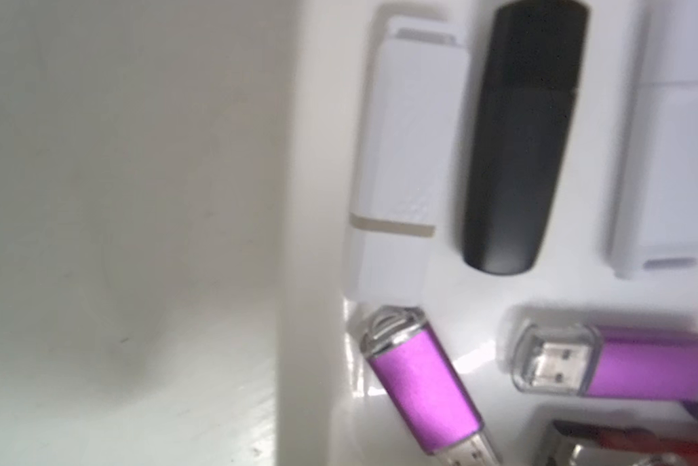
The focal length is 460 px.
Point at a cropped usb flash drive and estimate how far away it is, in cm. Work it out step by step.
Position in the image: (538, 32)
Endpoints: (475, 125), (566, 141)
Size in pixels = √((566 − 475)² + (141 − 125)²) = 92 px
Physical size ≈ 1.8 cm
Depth = focal length × physical size / size in pixels = 460 × 1.8 / 92 = 9.0 cm
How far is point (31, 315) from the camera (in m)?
0.109
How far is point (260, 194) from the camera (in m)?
0.103
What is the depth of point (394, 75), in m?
0.094
